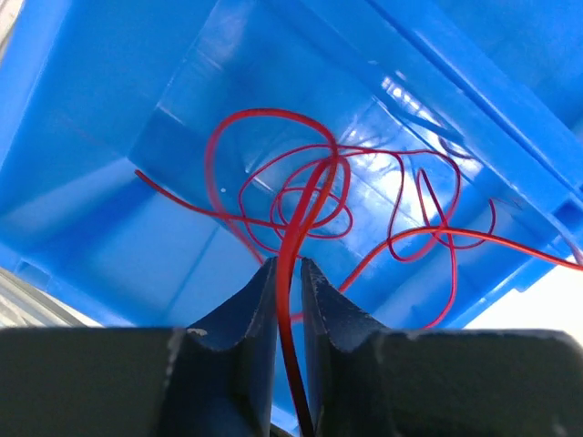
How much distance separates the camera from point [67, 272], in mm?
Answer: 144 millimetres or so.
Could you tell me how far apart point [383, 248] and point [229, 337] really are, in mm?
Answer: Straight line: 184 millimetres.
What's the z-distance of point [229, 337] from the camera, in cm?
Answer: Estimated at 7.4 centimetres.
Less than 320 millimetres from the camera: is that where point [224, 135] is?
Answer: Yes.
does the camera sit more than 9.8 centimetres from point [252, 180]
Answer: Yes.
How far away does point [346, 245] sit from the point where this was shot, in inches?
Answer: Estimated at 9.6 inches.
